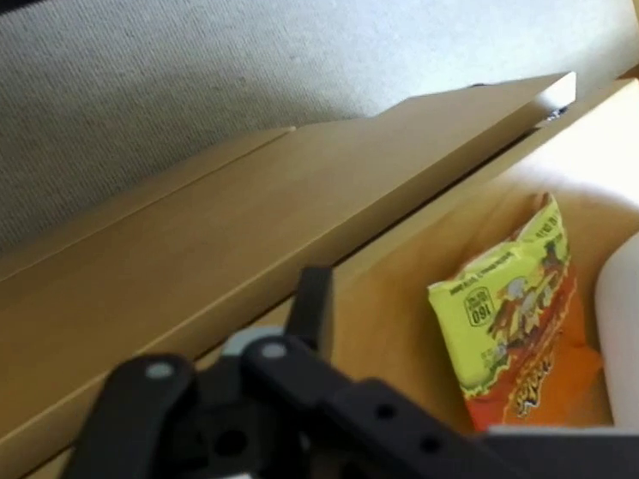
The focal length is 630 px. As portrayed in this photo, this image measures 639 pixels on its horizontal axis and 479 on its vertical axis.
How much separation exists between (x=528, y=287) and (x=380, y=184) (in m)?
0.112

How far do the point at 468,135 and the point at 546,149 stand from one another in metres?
0.057

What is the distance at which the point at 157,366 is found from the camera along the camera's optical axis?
0.361ft

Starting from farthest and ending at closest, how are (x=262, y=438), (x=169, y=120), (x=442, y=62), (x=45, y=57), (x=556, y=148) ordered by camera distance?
1. (x=442, y=62)
2. (x=169, y=120)
3. (x=45, y=57)
4. (x=556, y=148)
5. (x=262, y=438)

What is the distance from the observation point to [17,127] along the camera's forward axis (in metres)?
0.913

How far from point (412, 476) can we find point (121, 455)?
4.1cm

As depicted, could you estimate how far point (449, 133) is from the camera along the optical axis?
439mm

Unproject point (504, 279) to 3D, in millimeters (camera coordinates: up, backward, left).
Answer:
(-21, -326, -98)

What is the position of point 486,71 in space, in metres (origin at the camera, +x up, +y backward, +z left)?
(0.375, -1.363, -0.373)

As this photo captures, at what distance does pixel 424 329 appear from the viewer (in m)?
0.336

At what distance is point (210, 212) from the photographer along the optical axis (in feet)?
1.786

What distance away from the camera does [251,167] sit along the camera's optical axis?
2.234 feet

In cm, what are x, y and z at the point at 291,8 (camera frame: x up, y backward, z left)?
(40.6, -110.4, 4.8)

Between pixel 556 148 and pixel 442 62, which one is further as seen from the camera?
pixel 442 62

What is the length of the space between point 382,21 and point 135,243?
0.828 m

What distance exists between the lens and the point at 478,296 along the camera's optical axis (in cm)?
31.7

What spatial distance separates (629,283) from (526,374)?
0.087 metres

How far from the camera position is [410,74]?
1.253 m

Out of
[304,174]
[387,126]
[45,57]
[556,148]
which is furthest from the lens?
[45,57]

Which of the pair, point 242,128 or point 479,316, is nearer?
point 479,316

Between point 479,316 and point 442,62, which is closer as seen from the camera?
point 479,316

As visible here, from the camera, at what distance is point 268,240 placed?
15.25 inches

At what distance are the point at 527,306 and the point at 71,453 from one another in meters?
0.289
